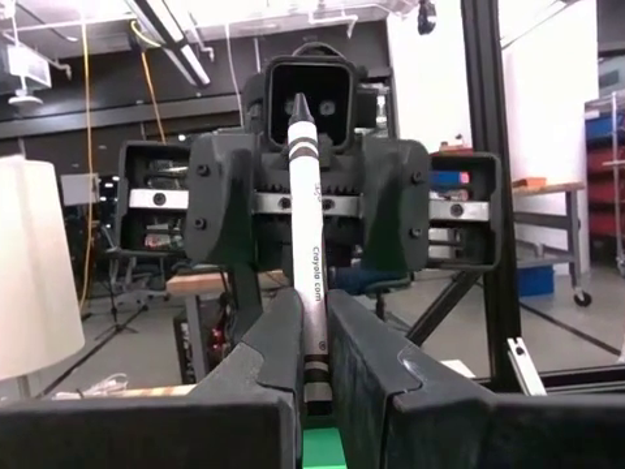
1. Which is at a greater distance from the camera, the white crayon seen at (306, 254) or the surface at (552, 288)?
The surface at (552, 288)
